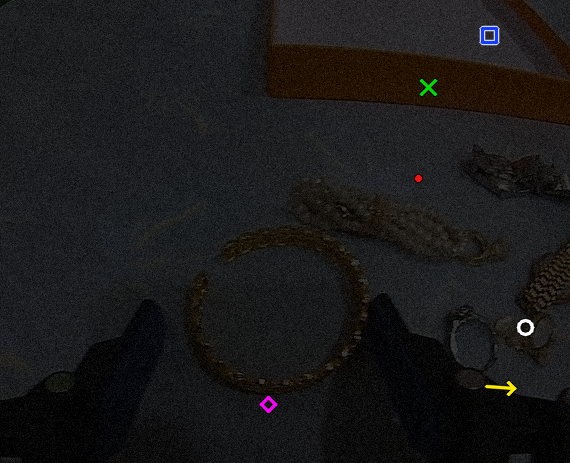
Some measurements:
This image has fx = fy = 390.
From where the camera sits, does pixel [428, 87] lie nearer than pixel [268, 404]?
No.
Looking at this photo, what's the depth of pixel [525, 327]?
4.8 inches.
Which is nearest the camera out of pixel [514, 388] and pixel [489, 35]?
Pixel [514, 388].
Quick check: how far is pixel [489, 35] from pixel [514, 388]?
10.5 inches.
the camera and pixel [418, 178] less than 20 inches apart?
Yes.
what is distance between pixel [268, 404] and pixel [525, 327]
3.7 inches.
